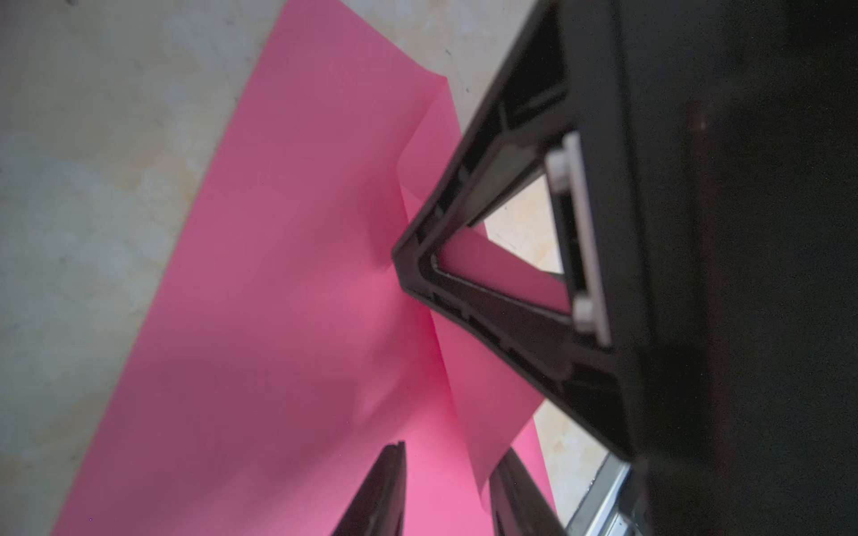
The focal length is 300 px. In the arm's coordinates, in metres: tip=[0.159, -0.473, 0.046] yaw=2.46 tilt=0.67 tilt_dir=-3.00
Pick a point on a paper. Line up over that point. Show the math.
Paper: pixel (287, 360)
Spot straight below the gripper: (401, 413)
Error right in the image: about -0.042 m
Error up in the image: about 0.025 m
Image right, in the arm's axes = (cos(yaw), sin(yaw)) = (cos(2.46), sin(2.46)) = (-0.777, 0.630)
Image up, in the arm's axes = (-sin(yaw), cos(yaw)) = (-0.630, -0.777)
Move = error right * image right + error up * image up = -0.042 * (-0.777, 0.630) + 0.025 * (-0.630, -0.777) = (0.017, -0.046) m
Target = tip + move = (0.159, -0.473) + (0.017, -0.046) = (0.176, -0.519) m
Distance to move = sqrt(0.017^2 + (-0.046)^2) = 0.049 m
Lined up already (within 0.02 m)? 0.049 >= 0.02, so no
